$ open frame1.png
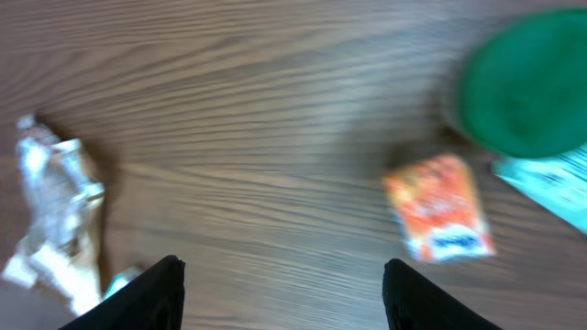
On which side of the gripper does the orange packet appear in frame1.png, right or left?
Right

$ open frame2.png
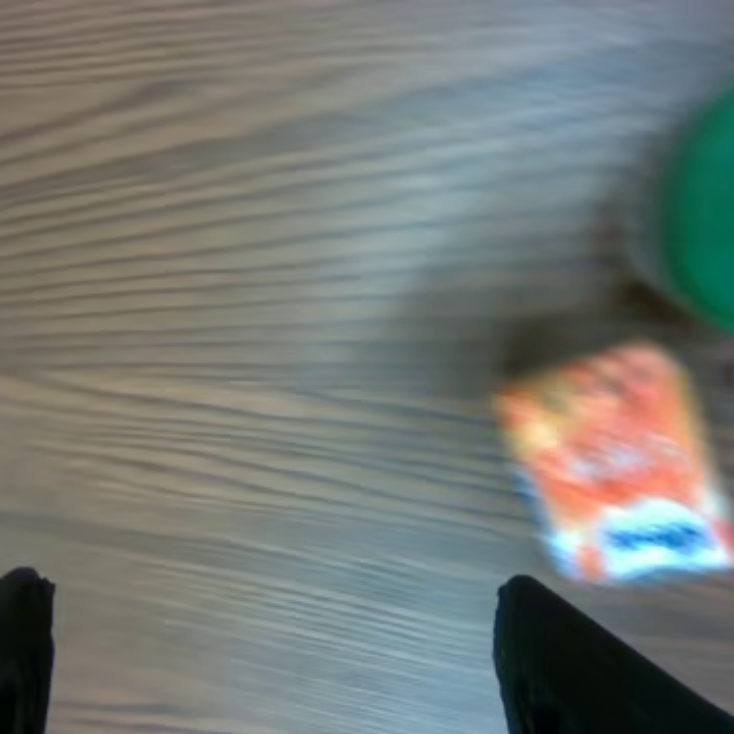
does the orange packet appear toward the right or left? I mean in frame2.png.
Right

